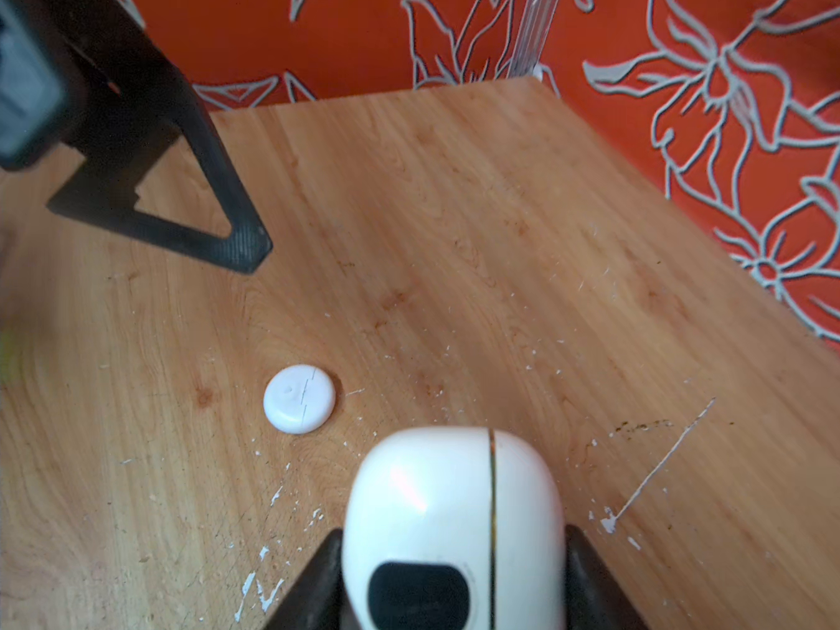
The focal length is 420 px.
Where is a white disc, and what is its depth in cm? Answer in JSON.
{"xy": [299, 393], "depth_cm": 30.4}
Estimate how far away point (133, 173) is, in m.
0.157
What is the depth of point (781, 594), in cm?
30.9
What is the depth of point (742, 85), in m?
0.502
